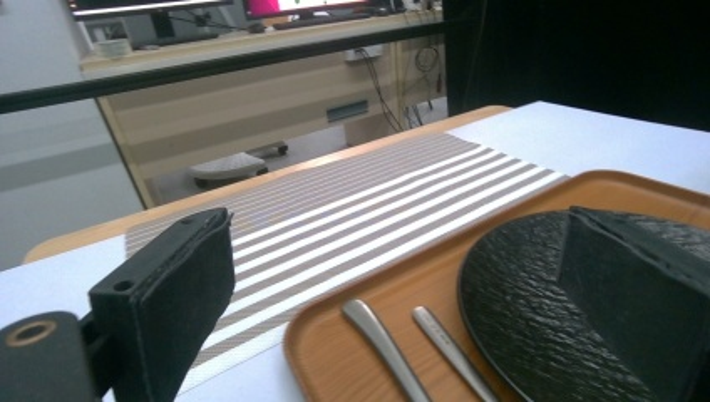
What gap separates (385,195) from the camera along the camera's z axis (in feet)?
1.35

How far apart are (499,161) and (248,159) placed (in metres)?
1.71

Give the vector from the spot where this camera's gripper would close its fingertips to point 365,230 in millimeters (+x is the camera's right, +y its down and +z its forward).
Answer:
(0, 21, 238)

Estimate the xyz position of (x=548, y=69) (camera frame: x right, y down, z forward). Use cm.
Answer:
(69.0, -47.1, 129.6)

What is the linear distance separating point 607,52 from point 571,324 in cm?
116.9

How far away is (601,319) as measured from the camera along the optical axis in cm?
7.9

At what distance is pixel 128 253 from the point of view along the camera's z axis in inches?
14.26

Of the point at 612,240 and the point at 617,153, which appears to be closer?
the point at 612,240

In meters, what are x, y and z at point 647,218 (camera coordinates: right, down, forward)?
(0.232, 0.014, 0.287)

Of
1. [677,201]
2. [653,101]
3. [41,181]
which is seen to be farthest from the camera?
[41,181]

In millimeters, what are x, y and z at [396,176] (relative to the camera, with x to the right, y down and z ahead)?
(49, -30, 449)

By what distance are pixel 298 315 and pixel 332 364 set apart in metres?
0.04

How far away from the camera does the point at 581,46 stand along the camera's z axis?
1.15m

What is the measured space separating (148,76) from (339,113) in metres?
0.83

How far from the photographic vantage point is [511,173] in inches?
16.81

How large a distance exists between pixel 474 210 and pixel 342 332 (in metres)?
0.19

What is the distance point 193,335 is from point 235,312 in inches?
8.46

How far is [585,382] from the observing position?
7.21 inches

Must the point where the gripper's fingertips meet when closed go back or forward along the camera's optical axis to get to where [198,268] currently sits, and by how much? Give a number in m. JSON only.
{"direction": "back", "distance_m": 0.036}

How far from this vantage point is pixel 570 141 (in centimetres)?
49.1

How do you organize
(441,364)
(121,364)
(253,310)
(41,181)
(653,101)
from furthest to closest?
(41,181) > (653,101) > (253,310) > (441,364) > (121,364)

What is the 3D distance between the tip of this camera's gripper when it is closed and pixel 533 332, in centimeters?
15.1

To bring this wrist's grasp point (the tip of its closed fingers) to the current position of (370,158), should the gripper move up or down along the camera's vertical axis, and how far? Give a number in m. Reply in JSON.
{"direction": "up", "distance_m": 0.067}

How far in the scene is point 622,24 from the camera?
1.01 meters

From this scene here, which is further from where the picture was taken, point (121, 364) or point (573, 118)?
point (573, 118)

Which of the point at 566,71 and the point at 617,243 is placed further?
the point at 566,71

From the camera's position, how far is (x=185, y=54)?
1.16 m
